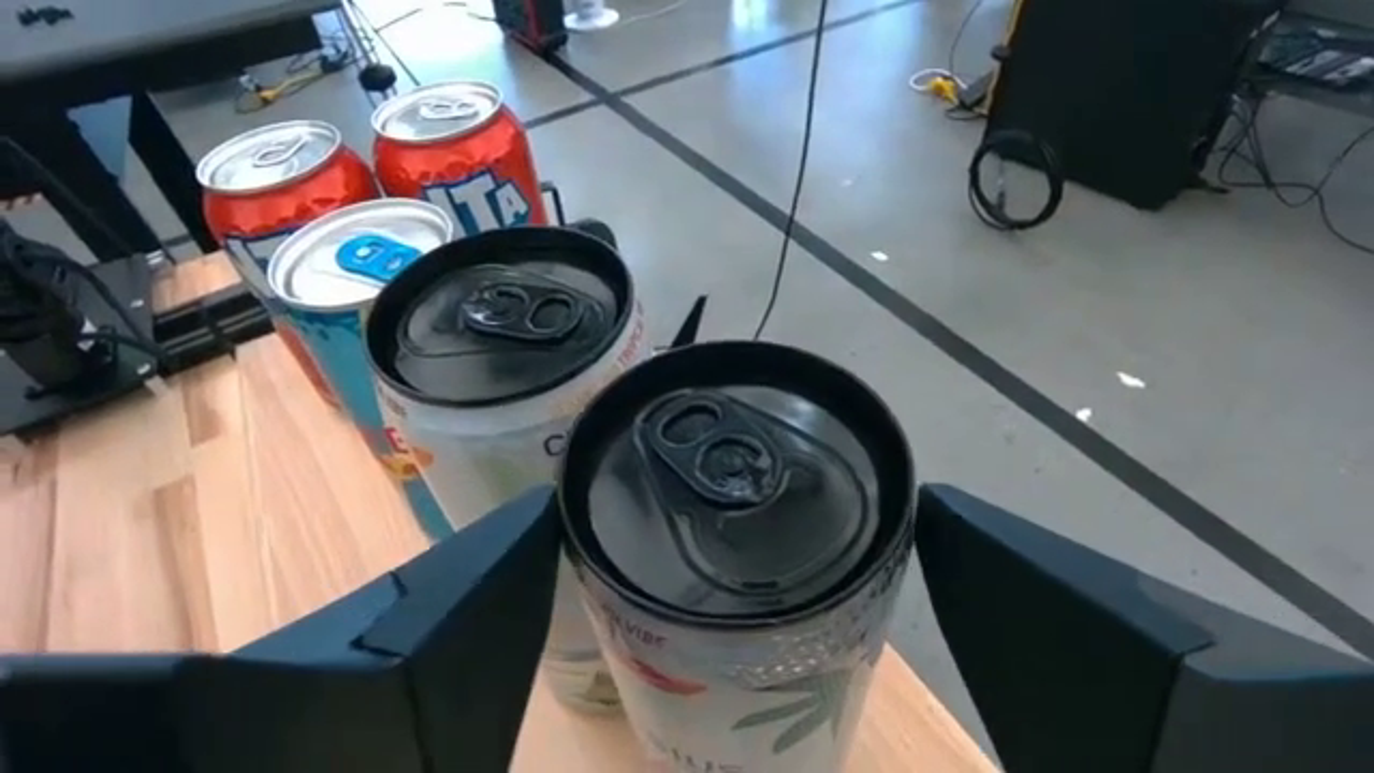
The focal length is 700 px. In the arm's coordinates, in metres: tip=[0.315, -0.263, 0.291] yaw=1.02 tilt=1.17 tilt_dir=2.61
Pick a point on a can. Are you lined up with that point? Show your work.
Can: pixel (737, 479)
Going straight down, the gripper lands at: (746, 508)
Offset right in the picture ≈ -0.002 m
Offset up in the picture ≈ 0.001 m
Picture right, in the arm's axes = (cos(yaw), sin(yaw)) = (cos(1.02), sin(1.02)) = (0.523, 0.852)
Picture up, in the arm's axes = (-sin(yaw), cos(yaw)) = (-0.852, 0.523)
Move = offset right × picture right + offset up × picture up = -0.002 × (0.523, 0.852) + 0.001 × (-0.852, 0.523) = (-0.002, -0.001) m
New position = tip + move = (0.315, -0.263) + (-0.002, -0.001) = (0.313, -0.264) m
Length of the move = √((-0.002)² + (-0.001)²) = 0.002 m
Lined up (within 0.02 m)? 0.002 < 0.02, so yes
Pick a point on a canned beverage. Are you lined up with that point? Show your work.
Canned beverage: pixel (451, 151)
Going straight down, the gripper lands at: (746, 508)
Offset right in the picture ≈ -0.103 m
Offset up in the picture ≈ 0.201 m
Picture right, in the arm's axes = (cos(yaw), sin(yaw)) = (cos(1.02), sin(1.02)) = (0.523, 0.852)
Picture up, in the arm's axes = (-sin(yaw), cos(yaw)) = (-0.852, 0.523)
Move = offset right × picture right + offset up × picture up = -0.103 × (0.523, 0.852) + 0.201 × (-0.852, 0.523) = (-0.225, 0.017) m
New position = tip + move = (0.315, -0.263) + (-0.225, 0.017) = (0.090, -0.246) m
Length of the move = √((-0.225)² + 0.017²) = 0.226 m
Lined up (within 0.02 m)? 0.226 ≥ 0.02, so no
